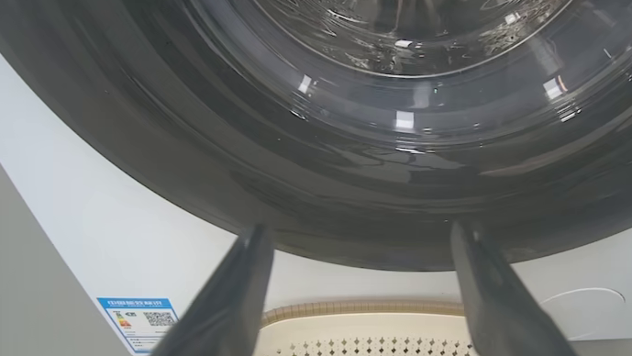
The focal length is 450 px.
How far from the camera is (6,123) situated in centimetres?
31.3

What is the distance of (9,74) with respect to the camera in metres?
0.285

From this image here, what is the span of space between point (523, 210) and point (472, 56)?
11.1 cm

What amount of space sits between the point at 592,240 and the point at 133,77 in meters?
0.312

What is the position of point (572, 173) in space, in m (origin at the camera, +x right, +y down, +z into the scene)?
(0.165, -0.002, 0.273)

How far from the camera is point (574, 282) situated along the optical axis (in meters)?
0.403

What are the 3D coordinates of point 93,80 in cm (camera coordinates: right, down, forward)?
(-11.8, -5.2, 25.2)

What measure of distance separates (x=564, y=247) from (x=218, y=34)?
0.269 metres

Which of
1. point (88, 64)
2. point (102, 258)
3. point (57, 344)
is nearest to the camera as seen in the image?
point (88, 64)

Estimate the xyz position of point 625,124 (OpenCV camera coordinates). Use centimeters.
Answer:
(18.7, -3.2, 25.1)

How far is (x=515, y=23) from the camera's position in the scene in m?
0.279

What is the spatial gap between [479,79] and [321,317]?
0.252m

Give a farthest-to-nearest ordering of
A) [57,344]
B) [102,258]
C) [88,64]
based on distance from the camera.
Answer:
[57,344] → [102,258] → [88,64]

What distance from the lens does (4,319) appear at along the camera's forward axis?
0.593m

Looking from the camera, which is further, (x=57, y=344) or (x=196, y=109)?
(x=57, y=344)

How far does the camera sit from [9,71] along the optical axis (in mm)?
283

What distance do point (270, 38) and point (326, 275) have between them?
0.695 ft

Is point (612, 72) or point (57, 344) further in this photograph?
point (57, 344)

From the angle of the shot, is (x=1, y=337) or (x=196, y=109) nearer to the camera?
(x=196, y=109)

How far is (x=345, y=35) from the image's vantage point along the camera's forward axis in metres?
0.300

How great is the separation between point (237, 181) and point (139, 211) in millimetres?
107

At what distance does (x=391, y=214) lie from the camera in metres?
0.307

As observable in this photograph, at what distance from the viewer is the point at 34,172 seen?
34.0cm
